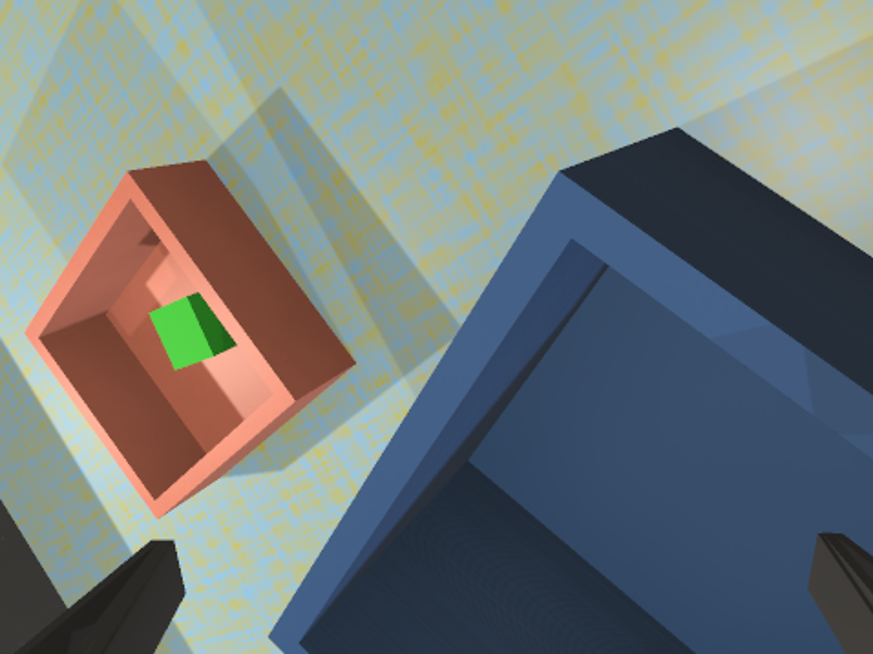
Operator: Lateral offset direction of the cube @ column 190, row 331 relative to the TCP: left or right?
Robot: left
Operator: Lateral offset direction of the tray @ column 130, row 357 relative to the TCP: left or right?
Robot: left
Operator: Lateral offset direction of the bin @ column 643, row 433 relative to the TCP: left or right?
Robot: right
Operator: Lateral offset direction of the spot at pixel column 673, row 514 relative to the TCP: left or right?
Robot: right
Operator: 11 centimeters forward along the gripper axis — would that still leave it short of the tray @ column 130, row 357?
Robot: Yes.
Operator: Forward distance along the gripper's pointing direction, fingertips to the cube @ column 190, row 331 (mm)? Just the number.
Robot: 129
